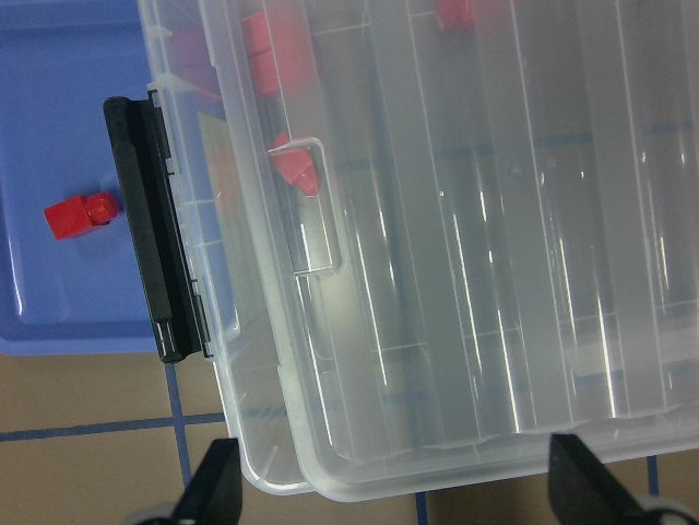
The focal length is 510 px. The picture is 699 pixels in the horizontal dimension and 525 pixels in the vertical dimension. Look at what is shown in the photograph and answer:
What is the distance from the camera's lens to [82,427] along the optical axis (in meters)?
0.520

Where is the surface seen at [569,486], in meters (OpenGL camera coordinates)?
(0.056, -0.057, -0.131)

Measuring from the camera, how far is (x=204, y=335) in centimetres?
33.4

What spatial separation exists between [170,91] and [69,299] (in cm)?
28.9

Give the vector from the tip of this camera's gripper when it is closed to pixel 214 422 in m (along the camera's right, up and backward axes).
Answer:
(-0.153, -0.103, -0.355)

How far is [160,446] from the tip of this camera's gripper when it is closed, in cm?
43.7

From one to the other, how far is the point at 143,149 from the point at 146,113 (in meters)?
0.024

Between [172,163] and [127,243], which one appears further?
[127,243]

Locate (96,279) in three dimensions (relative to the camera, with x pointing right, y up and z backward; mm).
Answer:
(-251, -15, -497)

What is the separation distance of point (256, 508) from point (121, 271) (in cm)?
27.8

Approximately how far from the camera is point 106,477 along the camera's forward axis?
0.527 metres

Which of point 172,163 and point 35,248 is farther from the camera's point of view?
point 35,248

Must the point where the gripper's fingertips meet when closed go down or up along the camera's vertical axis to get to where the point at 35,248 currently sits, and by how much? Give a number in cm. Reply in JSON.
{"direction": "up", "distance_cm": 7.3}

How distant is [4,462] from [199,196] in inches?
16.45

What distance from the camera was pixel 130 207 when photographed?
0.331 m

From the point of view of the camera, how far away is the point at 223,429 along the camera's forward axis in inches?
20.31

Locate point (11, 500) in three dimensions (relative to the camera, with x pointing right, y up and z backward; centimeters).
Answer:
(-36.1, -25.0, -53.3)

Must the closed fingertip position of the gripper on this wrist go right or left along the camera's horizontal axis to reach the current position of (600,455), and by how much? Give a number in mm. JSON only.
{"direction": "right", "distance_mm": 136}

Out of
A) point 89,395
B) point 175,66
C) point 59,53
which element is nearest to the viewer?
point 175,66

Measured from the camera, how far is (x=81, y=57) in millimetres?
471

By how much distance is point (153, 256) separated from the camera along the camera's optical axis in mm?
334

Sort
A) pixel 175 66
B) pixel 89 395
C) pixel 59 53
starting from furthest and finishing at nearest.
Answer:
pixel 89 395
pixel 59 53
pixel 175 66

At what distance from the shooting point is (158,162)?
333mm

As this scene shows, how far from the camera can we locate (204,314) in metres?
0.333

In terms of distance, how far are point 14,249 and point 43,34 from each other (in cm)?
20.6

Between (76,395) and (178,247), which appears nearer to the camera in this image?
(178,247)

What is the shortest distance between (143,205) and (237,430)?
16.0 cm
